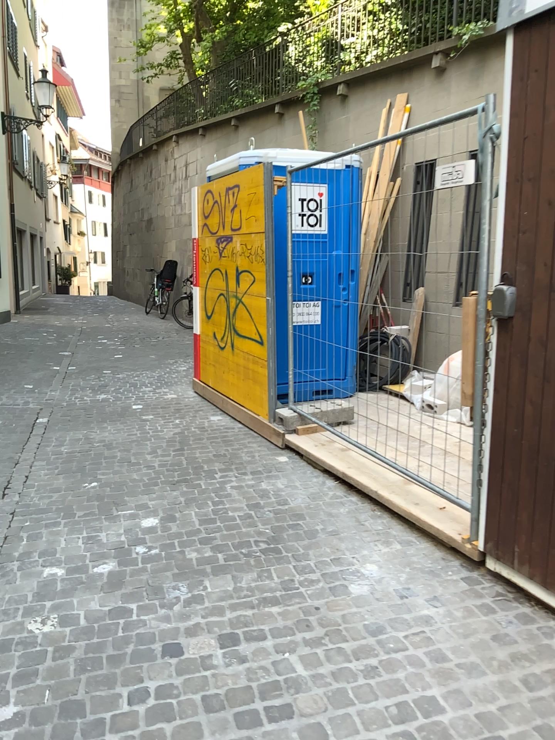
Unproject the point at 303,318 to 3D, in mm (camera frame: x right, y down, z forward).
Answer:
(194, -390, 4816)

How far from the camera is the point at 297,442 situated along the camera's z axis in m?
4.45

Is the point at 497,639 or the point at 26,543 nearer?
the point at 497,639

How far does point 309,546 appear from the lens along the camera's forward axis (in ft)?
10.3

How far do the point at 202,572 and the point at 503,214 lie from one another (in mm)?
2056

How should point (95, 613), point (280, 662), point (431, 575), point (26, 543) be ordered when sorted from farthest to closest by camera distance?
point (26, 543), point (431, 575), point (95, 613), point (280, 662)

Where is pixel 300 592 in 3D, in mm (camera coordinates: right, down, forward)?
(96, 985, 2699)

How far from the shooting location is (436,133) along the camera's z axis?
2.89 meters

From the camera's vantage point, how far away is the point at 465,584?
9.01 ft

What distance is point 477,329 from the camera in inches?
106

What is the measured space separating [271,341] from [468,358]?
7.25ft

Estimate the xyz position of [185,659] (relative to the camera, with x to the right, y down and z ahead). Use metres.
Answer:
(-0.34, 1.07, 2.26)

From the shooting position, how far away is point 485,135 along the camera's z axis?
8.37 feet

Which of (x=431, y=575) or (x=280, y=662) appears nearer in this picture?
(x=280, y=662)

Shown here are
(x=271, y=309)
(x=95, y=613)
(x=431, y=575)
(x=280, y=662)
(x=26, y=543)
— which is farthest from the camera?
(x=271, y=309)

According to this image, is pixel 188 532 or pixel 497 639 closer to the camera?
pixel 497 639

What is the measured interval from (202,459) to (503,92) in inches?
118

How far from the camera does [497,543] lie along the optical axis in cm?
271

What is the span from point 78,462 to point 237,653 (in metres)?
2.45

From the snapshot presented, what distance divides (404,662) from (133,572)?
1.32m

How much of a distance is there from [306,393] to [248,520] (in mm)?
1666

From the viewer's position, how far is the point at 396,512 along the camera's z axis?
3.40 meters

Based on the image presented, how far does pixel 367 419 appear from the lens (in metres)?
4.90
